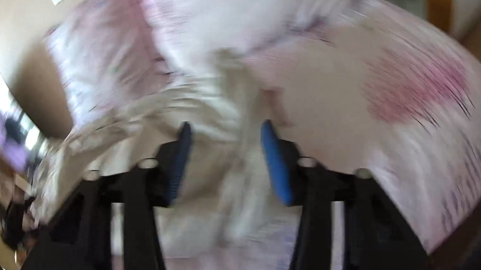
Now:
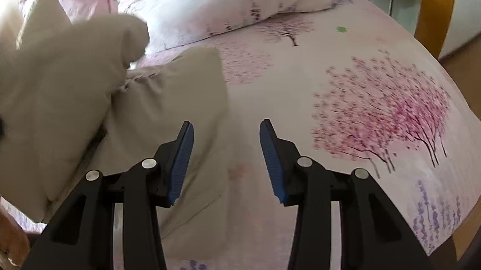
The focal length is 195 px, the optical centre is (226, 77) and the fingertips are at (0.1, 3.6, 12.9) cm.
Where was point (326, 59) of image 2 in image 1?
[359, 55]
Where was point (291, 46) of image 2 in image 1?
[326, 47]
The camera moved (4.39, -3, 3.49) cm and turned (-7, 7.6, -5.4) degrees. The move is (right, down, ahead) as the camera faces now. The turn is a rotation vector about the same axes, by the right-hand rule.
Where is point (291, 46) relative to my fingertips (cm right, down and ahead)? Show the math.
In image 1: (326, 47)
Lens distortion: too large to triangulate
Estimated depth ≈ 32.8 cm
Right of the camera ≈ 11.5 cm
Down from the camera ≈ -5.5 cm
From the fingertips = (right, down, depth) - fingertips = (11.5, -5.5, 32.8) - (0.1, 3.6, 12.9) = (11.4, -9.1, 19.9) cm
Would the fingertips close on that exact spot? no
